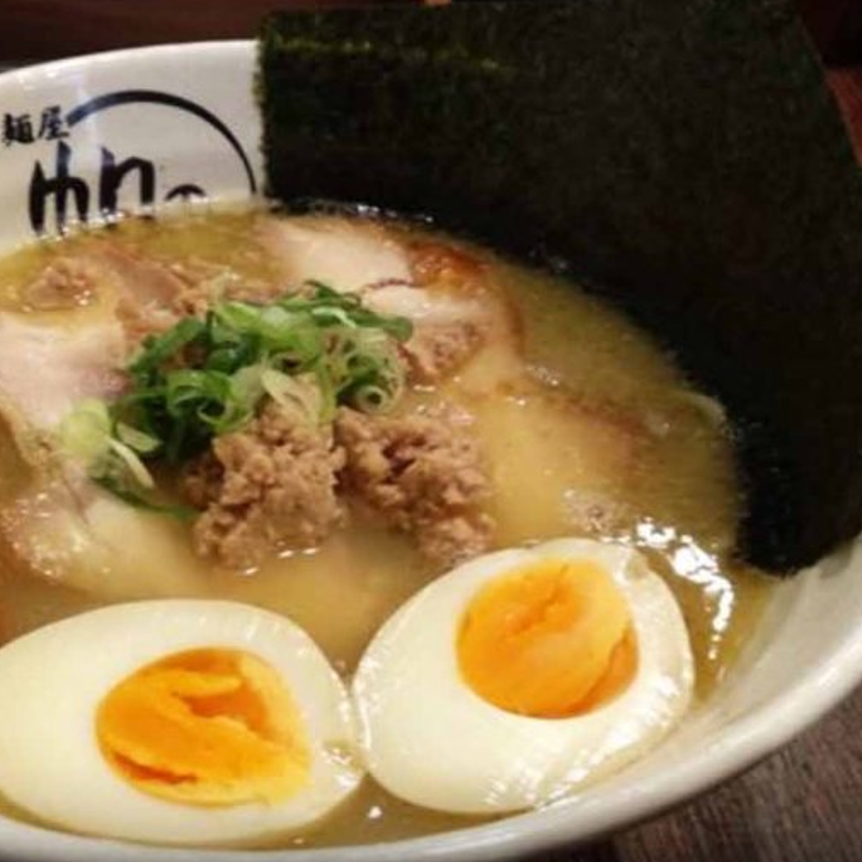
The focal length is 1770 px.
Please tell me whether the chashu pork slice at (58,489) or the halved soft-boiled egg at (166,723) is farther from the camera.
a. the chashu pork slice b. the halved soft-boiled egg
a
